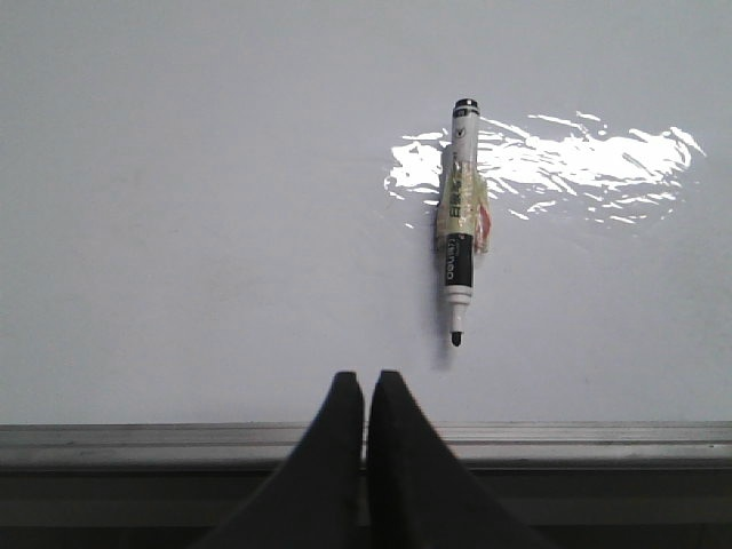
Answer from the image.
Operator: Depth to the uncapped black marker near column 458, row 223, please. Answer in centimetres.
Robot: Its depth is about 29.5 centimetres.
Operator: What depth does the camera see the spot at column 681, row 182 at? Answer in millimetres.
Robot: Its depth is about 336 millimetres.
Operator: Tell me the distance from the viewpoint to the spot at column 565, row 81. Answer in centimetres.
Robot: 35.7 centimetres, roughly.
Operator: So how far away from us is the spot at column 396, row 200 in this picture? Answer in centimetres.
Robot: Roughly 32.7 centimetres.
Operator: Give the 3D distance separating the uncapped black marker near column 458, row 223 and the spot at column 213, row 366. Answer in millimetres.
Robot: I get 147 millimetres.
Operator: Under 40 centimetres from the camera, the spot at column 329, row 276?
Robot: yes
